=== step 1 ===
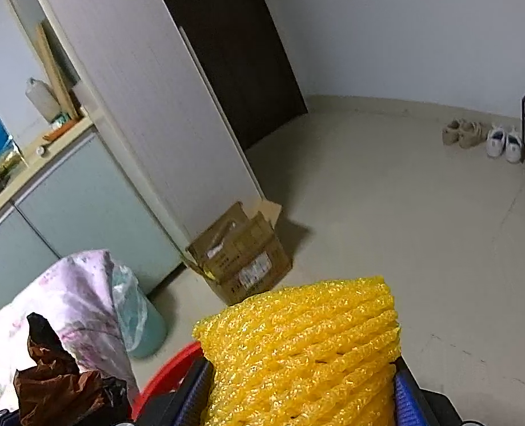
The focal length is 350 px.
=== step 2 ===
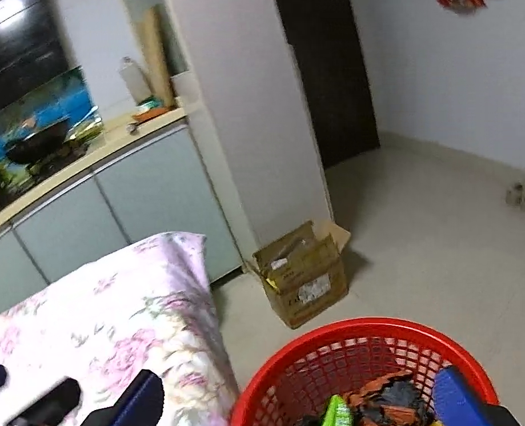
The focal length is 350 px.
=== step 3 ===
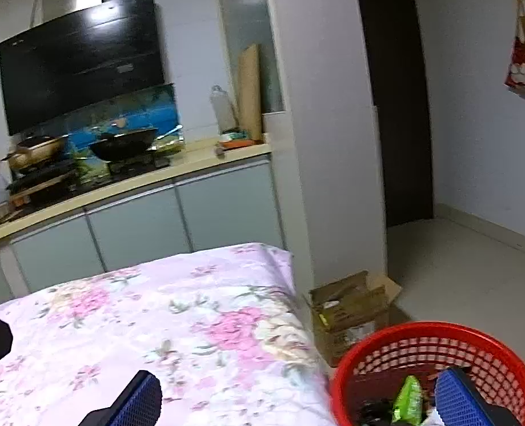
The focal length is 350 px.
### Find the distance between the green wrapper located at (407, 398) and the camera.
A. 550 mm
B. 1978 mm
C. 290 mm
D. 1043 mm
C

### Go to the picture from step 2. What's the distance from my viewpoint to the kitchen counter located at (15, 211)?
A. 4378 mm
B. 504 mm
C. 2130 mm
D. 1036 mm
D

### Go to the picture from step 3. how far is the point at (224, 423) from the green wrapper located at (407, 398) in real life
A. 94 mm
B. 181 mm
B

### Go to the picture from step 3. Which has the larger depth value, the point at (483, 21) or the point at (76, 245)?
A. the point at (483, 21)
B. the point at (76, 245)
A

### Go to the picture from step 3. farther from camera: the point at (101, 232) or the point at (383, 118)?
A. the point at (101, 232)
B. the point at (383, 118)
B

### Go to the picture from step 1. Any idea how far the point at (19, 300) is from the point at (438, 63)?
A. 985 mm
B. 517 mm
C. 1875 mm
C

